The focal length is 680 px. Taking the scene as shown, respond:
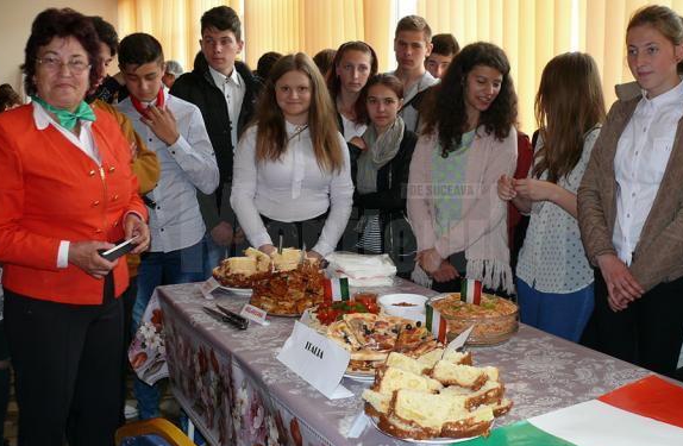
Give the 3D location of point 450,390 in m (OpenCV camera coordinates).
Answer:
(0.19, 0.29, 1.16)

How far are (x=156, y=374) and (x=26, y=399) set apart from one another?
0.57 metres

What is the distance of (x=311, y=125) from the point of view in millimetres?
2453

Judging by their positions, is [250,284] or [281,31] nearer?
[250,284]

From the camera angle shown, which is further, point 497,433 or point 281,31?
point 281,31

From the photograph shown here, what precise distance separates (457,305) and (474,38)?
2.53 metres

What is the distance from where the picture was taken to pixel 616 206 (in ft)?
6.45

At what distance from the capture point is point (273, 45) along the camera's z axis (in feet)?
20.5

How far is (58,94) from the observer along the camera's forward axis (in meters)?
1.61

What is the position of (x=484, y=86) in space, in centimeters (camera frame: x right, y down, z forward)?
(49, -46, 230)

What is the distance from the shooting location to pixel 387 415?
1.08 metres

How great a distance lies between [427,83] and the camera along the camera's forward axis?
10.4 feet

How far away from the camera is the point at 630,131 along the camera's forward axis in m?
1.95

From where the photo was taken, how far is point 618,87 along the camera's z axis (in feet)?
6.63

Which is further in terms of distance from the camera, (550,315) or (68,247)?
(550,315)

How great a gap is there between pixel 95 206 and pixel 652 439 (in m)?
1.31

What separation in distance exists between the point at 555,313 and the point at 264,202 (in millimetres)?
1078

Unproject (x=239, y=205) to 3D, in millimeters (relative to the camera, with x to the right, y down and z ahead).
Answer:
(-366, -64, 2441)

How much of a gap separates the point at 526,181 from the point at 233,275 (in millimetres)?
947

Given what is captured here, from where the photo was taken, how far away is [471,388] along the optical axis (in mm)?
1158

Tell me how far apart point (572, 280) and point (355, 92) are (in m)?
1.34

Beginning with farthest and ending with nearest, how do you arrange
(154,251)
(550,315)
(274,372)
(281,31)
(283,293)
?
(281,31) > (154,251) > (550,315) > (283,293) > (274,372)

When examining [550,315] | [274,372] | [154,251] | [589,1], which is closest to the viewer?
[274,372]
